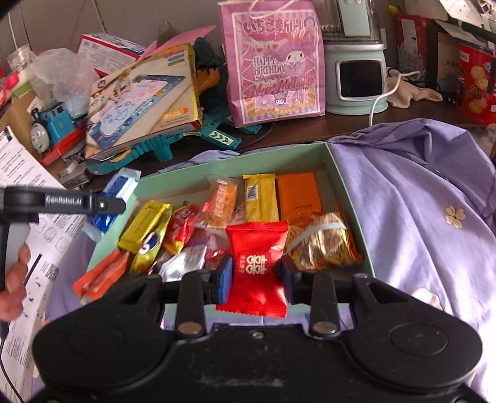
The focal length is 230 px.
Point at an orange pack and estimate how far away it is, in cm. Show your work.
Location: (300, 203)
Edges: (279, 202), (320, 198)
Span in pixels = sqrt((320 - 279)^2 + (202 - 198)^2) = 41 px
Actual span: about 5.8 cm
Depth = focal length * actual span / span in pixels = 230 * 5.8 / 41 = 32.5 cm
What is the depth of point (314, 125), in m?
0.478
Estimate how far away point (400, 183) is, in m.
0.318
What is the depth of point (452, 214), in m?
0.260
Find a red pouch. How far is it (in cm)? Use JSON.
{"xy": [257, 244], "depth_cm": 14.8}
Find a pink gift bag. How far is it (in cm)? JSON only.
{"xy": [272, 41], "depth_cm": 33.1}
